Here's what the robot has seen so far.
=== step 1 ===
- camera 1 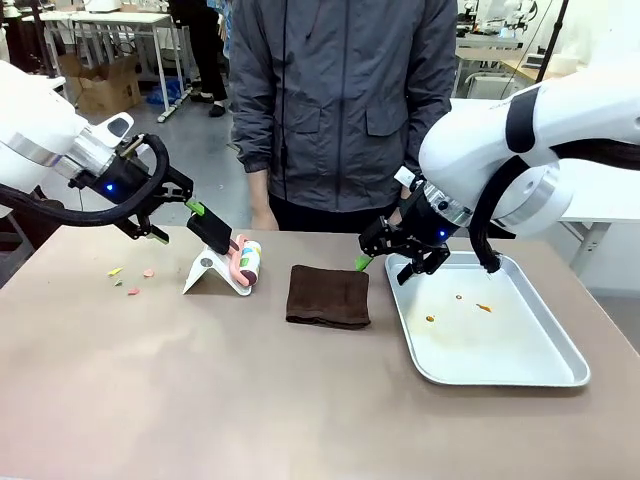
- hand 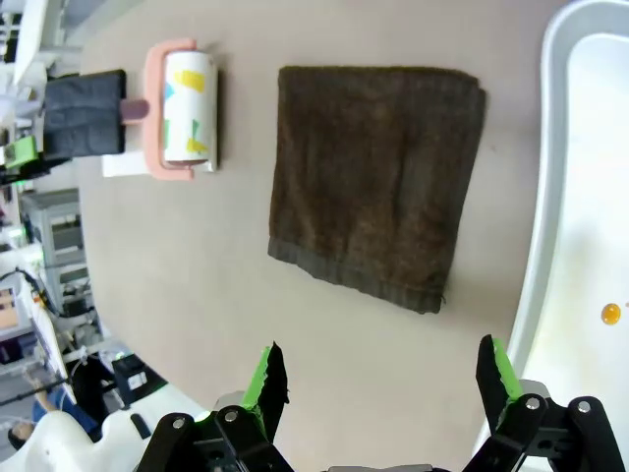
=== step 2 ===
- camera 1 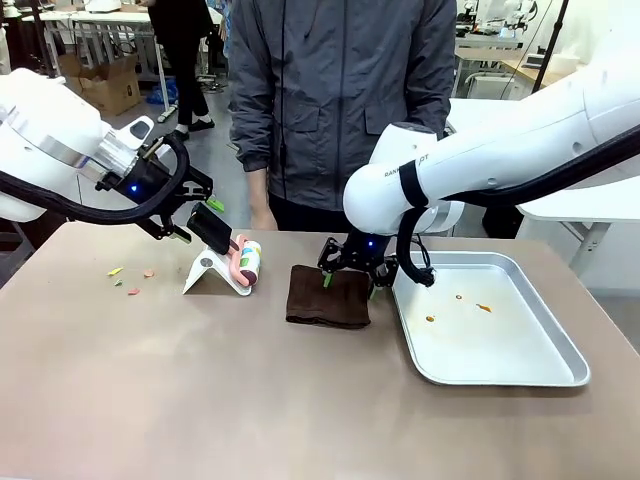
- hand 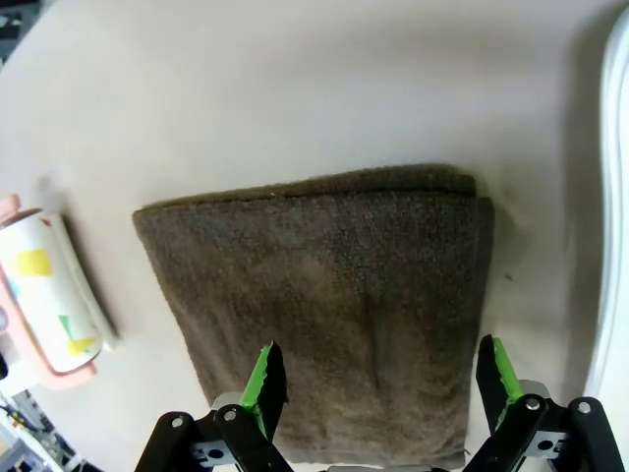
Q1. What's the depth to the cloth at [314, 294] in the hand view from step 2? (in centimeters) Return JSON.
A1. {"estimate_cm": 14.7}

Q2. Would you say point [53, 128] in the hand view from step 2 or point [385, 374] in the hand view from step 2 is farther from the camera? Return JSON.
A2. {"estimate": "point [53, 128] in the hand view from step 2"}

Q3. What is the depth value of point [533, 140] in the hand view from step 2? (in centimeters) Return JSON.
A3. {"estimate_cm": 10.2}

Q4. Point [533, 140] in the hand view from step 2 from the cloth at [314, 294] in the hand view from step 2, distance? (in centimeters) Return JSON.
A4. {"estimate_cm": 10.3}

